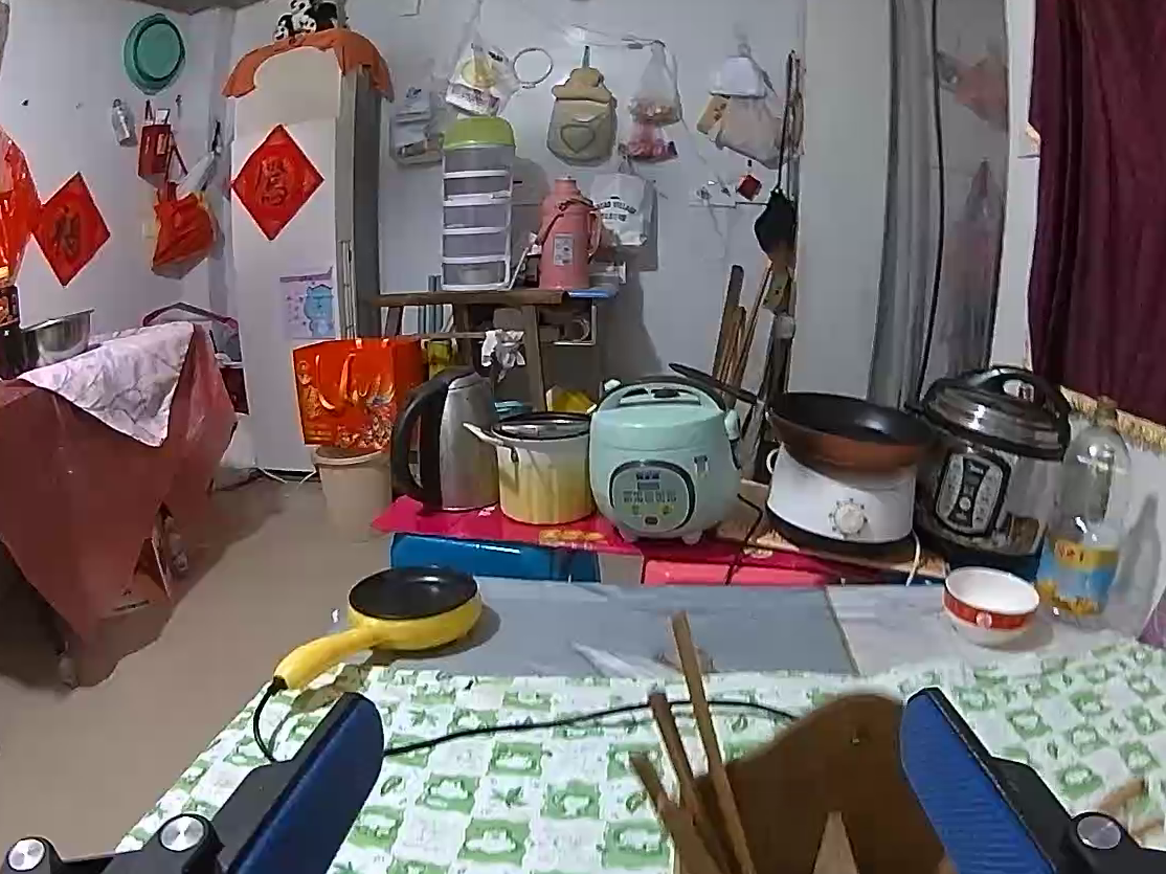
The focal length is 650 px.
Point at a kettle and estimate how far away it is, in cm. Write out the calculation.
Pixel: (457, 468)
Endpoints: (440, 374), (446, 510)
Apparent size = √((446 − 440)² + (510 − 374)²) = 136 px
Physical size ≈ 22.1 cm
Depth = focal length × physical size ÷ apparent size = 650 × 22.1 ÷ 136 = 105.6 cm
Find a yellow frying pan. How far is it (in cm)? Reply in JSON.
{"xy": [399, 609], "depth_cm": 64.2}
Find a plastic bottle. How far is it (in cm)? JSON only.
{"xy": [1085, 534], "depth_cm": 65.5}
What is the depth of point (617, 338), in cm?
237.2
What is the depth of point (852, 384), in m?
2.180
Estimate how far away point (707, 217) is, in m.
2.157
